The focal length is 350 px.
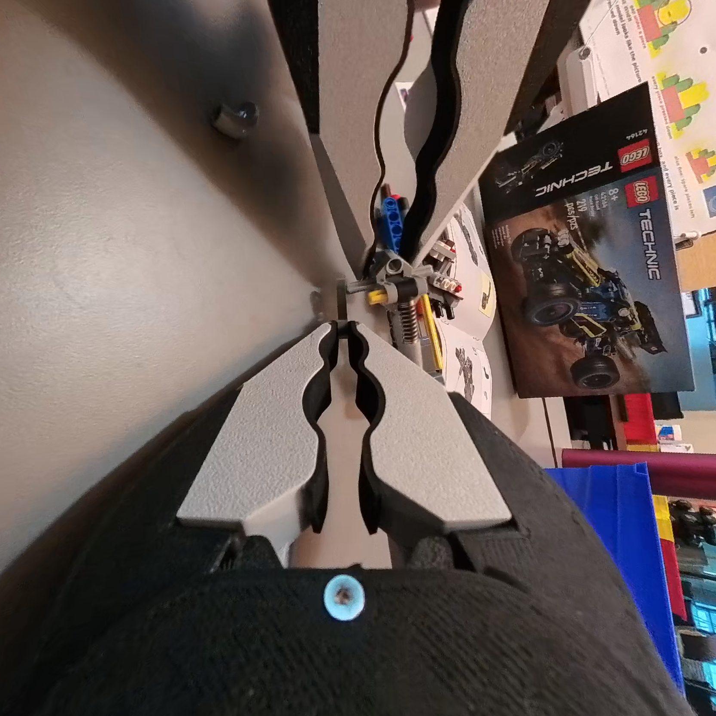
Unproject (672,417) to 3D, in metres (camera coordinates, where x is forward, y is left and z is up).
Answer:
(2.342, -2.026, -0.386)

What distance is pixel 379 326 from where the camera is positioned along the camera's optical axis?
0.191 meters

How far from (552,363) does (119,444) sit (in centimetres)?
38.1

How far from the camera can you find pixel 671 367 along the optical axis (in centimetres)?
31.6

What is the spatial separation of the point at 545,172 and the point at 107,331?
384mm

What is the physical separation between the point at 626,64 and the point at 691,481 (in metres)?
0.514

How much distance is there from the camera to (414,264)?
15.2 cm

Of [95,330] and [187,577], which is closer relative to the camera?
[187,577]

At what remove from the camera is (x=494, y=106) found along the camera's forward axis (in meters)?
0.114

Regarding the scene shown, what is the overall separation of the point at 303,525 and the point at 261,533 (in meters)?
0.013

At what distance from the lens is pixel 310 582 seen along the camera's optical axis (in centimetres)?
5.1

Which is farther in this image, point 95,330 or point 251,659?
point 95,330

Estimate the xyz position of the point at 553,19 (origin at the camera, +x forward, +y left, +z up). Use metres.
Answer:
(0.102, -0.056, 0.097)

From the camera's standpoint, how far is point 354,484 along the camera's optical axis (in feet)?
0.521

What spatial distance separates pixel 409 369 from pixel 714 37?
0.547 m

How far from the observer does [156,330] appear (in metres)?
0.097

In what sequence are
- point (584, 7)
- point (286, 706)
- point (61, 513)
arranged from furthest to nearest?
point (584, 7), point (61, 513), point (286, 706)

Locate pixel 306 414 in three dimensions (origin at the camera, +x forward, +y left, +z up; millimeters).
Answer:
(88, 13, -14)

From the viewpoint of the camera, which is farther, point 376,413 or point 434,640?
point 376,413

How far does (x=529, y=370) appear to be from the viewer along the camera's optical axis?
14.95 inches

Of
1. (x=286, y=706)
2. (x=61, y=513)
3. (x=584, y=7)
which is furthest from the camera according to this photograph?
(x=584, y=7)

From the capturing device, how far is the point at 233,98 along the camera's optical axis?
0.130 meters

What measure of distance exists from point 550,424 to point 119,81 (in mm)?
593
